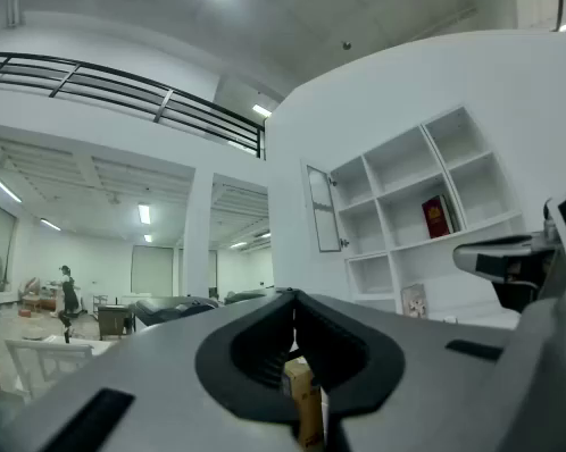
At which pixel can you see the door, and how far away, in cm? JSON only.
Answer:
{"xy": [325, 208], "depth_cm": 105.8}

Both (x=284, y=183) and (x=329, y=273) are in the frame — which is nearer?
(x=329, y=273)

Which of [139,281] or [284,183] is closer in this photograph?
[284,183]

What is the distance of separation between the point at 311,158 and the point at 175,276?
6587 mm

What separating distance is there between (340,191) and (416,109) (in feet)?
2.89

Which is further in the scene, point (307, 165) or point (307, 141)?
point (307, 141)

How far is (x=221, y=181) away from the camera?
2.05 m

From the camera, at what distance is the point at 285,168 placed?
2.06m

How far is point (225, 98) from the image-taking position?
375.5 centimetres

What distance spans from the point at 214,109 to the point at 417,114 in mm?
2695

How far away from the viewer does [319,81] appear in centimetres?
171.1

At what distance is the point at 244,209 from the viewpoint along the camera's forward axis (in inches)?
140.51

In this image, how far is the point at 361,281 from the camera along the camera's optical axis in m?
1.11

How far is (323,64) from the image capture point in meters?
3.16

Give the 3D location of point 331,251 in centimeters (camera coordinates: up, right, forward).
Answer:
(-15.3, 28.1, 98.3)

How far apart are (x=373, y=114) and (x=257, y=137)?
2.01m

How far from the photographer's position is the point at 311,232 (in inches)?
36.31

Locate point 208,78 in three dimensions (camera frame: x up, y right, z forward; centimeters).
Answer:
(284.9, -152.3, 254.1)
